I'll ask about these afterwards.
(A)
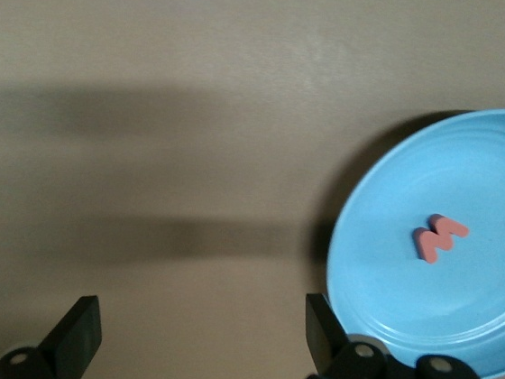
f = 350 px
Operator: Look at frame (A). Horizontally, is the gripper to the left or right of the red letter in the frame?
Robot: Left
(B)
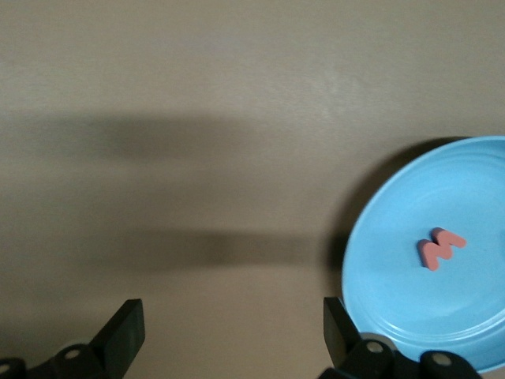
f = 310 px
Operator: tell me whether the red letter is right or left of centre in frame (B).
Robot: Right
